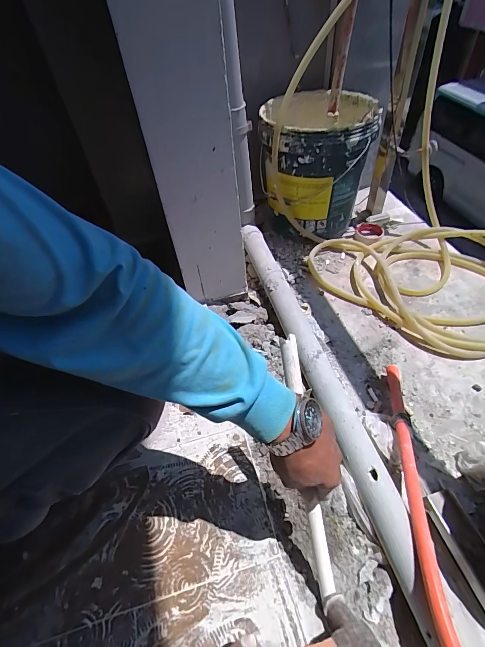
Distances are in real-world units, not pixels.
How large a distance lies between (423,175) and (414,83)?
9.21 inches

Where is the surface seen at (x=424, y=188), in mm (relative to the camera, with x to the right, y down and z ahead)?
(534, -397, 981)

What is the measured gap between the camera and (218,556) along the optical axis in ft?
1.590

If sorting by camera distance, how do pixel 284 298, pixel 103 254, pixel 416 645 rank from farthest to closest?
pixel 284 298 > pixel 416 645 > pixel 103 254

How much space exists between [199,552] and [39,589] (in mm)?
229

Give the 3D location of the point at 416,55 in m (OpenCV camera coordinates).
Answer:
(0.425, -0.656, 0.818)

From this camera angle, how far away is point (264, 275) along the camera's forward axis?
830 mm

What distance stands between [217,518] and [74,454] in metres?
0.280

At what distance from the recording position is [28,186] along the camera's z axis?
0.773 feet

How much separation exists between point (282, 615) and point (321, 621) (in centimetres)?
5.2

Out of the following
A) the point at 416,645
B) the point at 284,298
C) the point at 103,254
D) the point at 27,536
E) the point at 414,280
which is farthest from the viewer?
the point at 414,280

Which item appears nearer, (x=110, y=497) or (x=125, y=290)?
(x=125, y=290)

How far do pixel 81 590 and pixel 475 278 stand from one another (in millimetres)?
1062

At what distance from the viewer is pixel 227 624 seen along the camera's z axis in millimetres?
437

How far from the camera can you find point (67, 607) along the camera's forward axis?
1.498 ft

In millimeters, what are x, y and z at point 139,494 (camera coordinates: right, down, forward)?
(-168, 278, 544)

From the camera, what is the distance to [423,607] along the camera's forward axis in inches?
16.80

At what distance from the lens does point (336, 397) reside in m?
0.595

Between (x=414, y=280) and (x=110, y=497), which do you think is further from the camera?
(x=414, y=280)

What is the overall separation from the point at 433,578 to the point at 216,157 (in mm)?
689

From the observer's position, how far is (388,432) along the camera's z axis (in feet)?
1.953

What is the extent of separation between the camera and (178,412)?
2.067 ft
